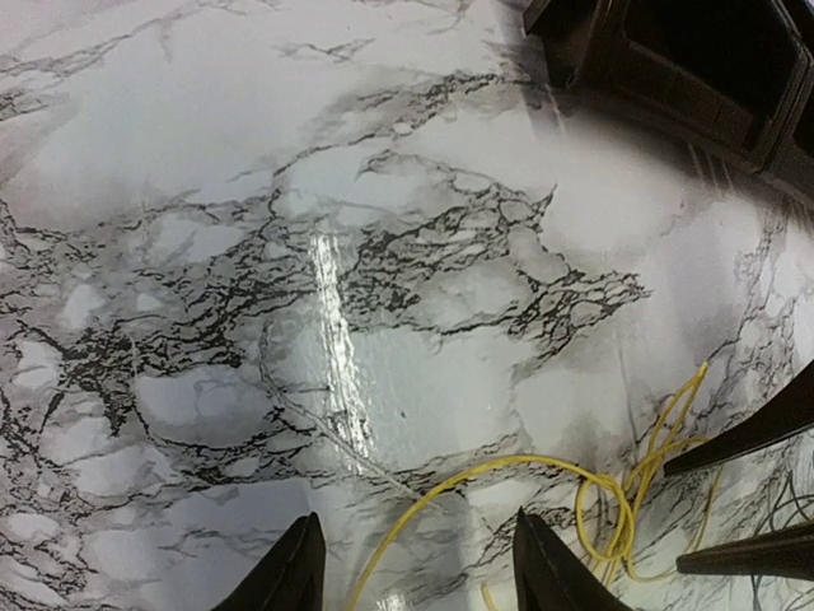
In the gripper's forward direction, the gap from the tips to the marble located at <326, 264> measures 2.2 inches.
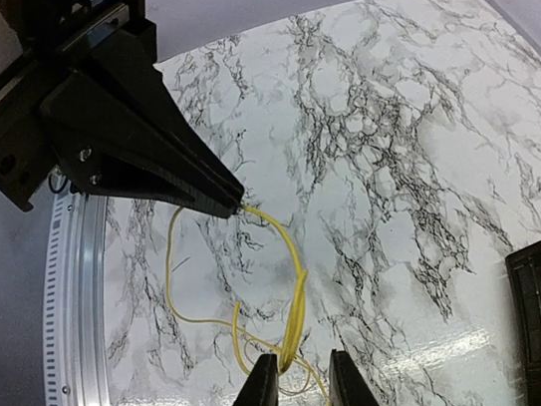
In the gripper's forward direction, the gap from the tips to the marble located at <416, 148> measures 12.3 inches.
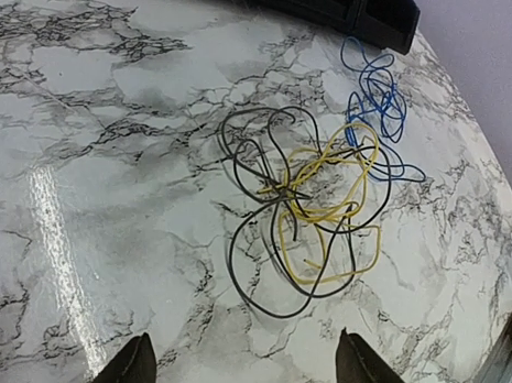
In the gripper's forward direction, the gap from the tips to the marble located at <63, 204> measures 3.7 inches.
